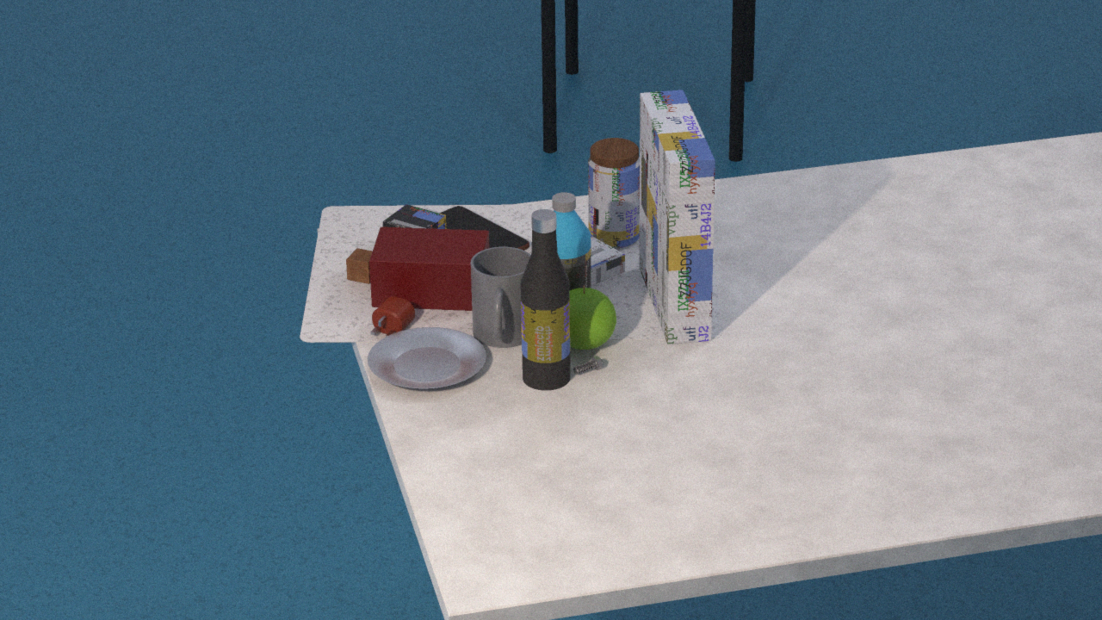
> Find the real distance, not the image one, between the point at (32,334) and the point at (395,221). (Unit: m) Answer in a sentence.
It comes to 1.40 metres.
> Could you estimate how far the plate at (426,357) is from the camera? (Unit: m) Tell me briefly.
Depth: 3.26 metres.
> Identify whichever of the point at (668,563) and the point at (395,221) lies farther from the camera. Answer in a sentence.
That's the point at (395,221).
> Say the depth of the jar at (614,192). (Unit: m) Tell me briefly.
Maybe 3.46 metres.
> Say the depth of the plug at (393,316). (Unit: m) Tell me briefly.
About 3.30 metres from the camera.
